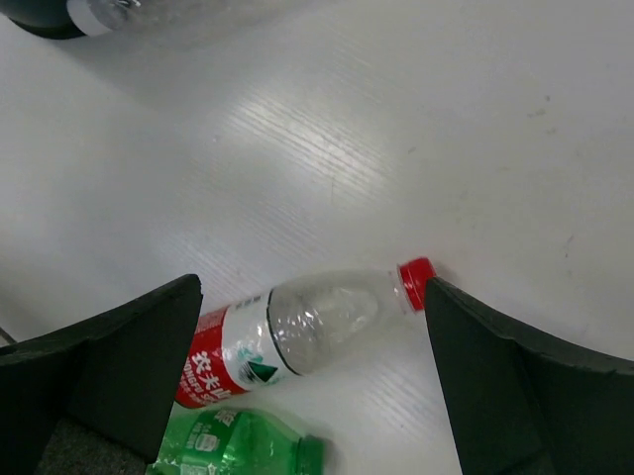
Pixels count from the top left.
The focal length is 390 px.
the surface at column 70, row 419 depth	7.5 cm
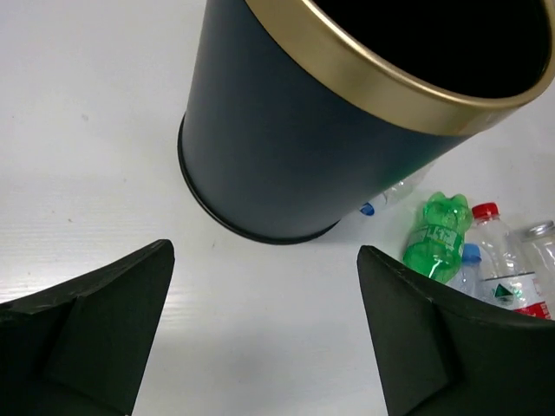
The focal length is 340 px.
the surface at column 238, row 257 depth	36.8 cm
